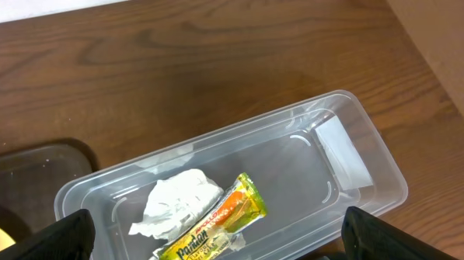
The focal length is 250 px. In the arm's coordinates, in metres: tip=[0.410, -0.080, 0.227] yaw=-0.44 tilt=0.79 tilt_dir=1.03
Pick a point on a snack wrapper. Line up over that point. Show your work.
Snack wrapper: at (240, 209)
Going straight down, the gripper lands at: (195, 231)
Error right in the image ≈ 0.048 m
Error up in the image ≈ 0.024 m
Image right, in the arm's axes = (cos(yaw), sin(yaw)) = (cos(-0.44), sin(-0.44)) = (0.905, -0.426)
Image up, in the arm's axes = (-sin(yaw), cos(yaw)) = (0.426, 0.905)
Move = error right * image right + error up * image up = 0.048 * (0.905, -0.426) + 0.024 * (0.426, 0.905) = (0.054, 0.001) m
Goal = tip + move = (0.410, -0.080) + (0.054, 0.001) = (0.464, -0.079) m
Distance to move = sqrt(0.054^2 + 0.001^2) = 0.054 m
Lined up to begin with (within 0.02 m)? 0.054 >= 0.02, so no
